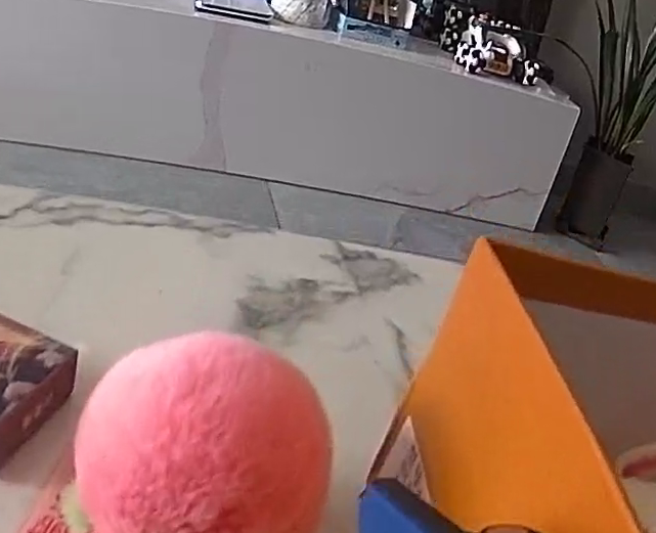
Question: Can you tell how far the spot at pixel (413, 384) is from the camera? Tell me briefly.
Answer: About 0.25 m from the camera.

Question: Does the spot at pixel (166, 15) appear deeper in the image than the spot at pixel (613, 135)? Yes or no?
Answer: No.

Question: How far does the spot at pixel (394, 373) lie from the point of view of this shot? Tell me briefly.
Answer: Roughly 0.36 m from the viewpoint.

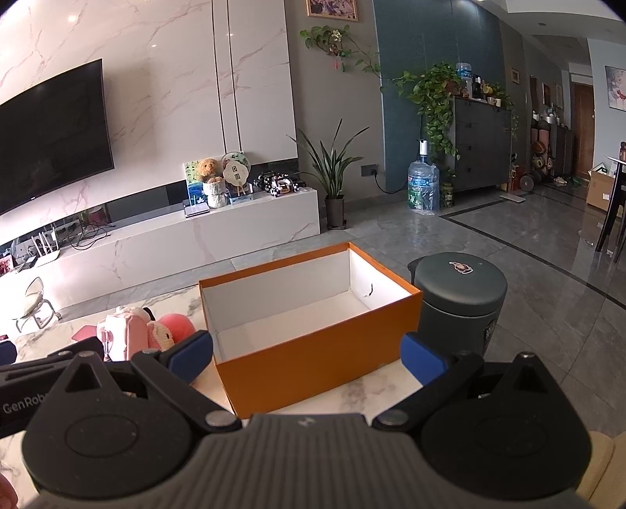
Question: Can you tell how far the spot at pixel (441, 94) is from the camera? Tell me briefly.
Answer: About 1.91 m from the camera.

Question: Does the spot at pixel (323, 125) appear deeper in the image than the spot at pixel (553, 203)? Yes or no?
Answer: No.

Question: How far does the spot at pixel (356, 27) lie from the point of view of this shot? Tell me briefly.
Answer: Roughly 1.64 m from the viewpoint.

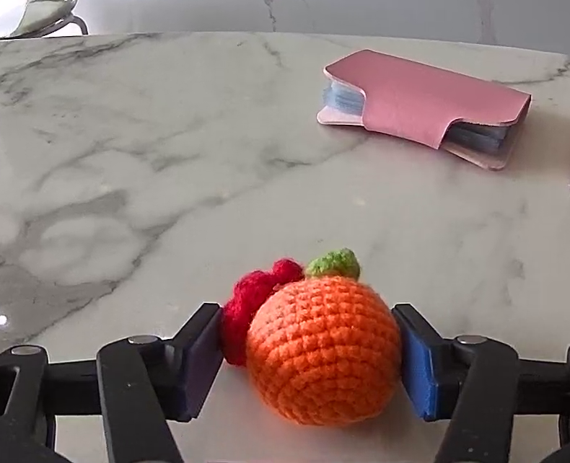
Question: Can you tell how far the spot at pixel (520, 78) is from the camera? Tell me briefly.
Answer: About 0.31 m from the camera.

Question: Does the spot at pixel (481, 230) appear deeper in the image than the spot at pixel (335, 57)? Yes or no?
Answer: No.

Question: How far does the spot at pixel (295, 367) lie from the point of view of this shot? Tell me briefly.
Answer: Roughly 0.12 m from the viewpoint.

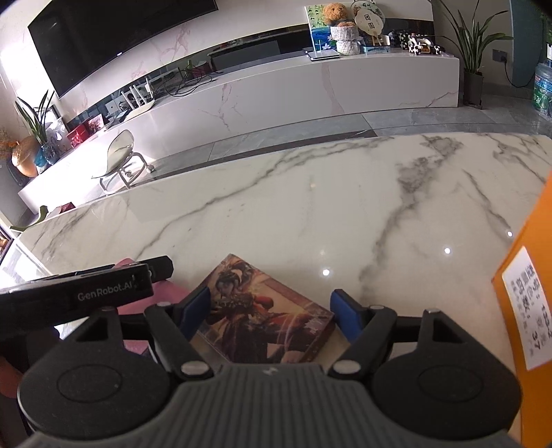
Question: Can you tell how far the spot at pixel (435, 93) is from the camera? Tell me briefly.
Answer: About 1.00 m from the camera.

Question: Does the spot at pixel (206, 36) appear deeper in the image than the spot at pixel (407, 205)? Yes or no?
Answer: Yes.

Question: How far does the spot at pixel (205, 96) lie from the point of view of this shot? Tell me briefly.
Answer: Roughly 1.10 m from the viewpoint.

